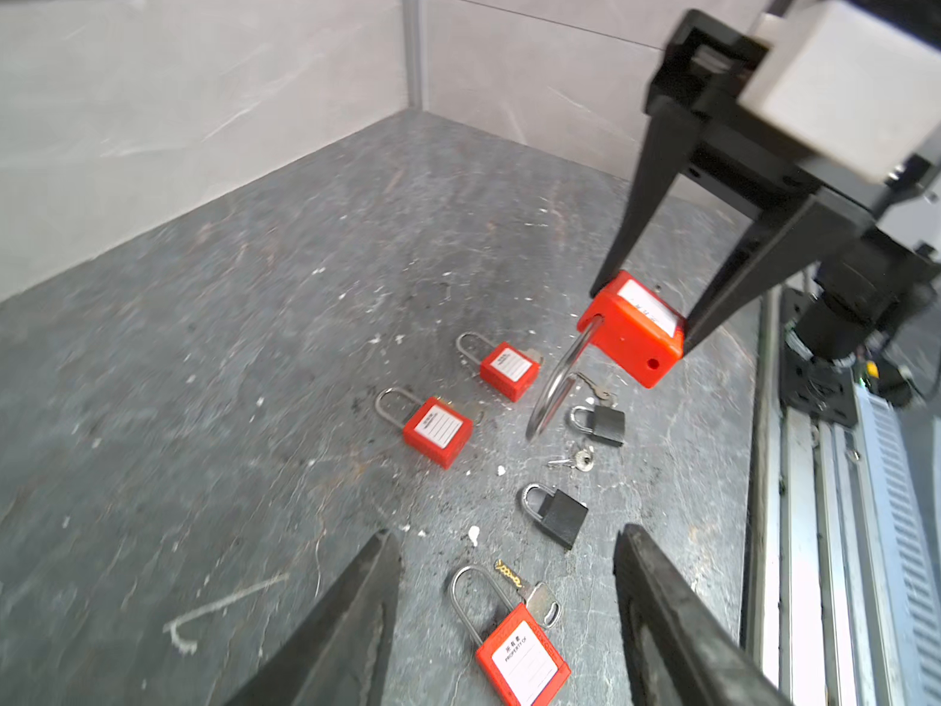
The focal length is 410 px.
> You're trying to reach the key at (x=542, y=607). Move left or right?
I'd say right.
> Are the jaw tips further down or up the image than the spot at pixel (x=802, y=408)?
In the image, the jaw tips appear further down.
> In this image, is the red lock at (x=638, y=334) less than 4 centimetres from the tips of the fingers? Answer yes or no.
No.
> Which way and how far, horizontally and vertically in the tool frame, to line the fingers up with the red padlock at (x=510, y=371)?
You'd move 0.7 centimetres right and 11.9 centimetres down.
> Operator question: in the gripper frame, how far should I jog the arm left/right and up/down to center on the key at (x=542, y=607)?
It's 2.6 centimetres right and 19.7 centimetres down in the gripper's frame.
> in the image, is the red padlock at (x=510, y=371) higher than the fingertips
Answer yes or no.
Yes.
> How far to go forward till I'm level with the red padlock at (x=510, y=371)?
Around 26.4 centimetres to go.
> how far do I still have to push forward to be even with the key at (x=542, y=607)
About 10.6 centimetres.
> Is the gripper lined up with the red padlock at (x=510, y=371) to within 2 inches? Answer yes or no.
No.
